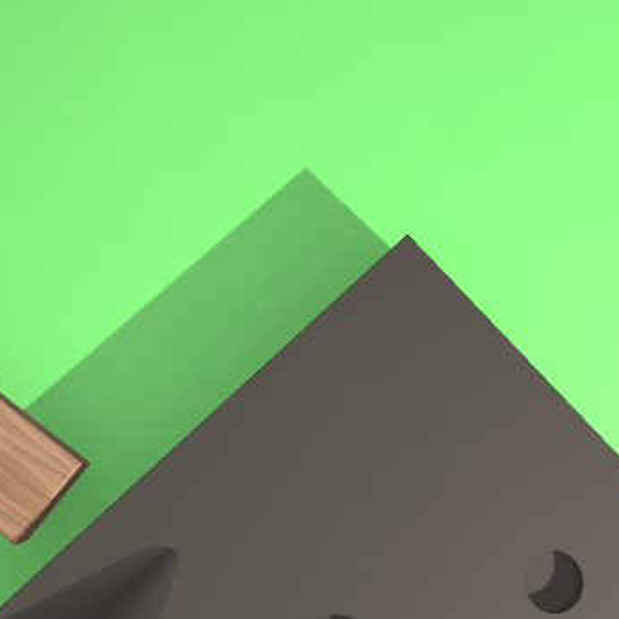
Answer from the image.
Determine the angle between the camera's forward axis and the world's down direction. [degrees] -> 11
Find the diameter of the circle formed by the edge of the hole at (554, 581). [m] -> 0.02
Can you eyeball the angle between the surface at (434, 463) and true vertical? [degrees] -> 90
